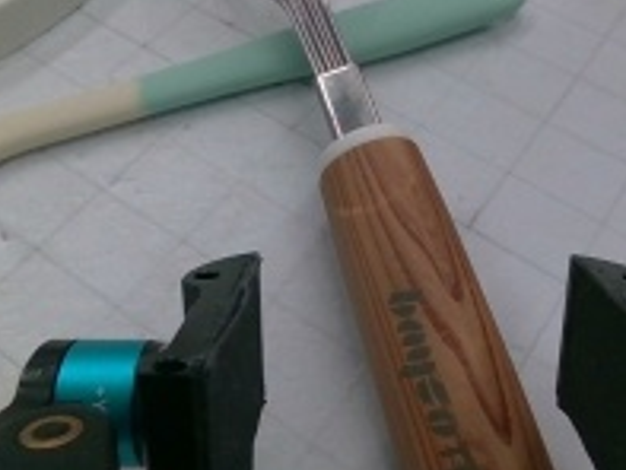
From where the picture was taken, the point at (96, 65) is about 0.176 meters away.
From where the picture was taken, the point at (392, 385) is about 0.113 meters away.
The actual distance between the point at (452, 315) and the point at (33, 115) is close to 0.107 meters.
From the point at (392, 385) to the point at (160, 119) it is 0.089 meters.
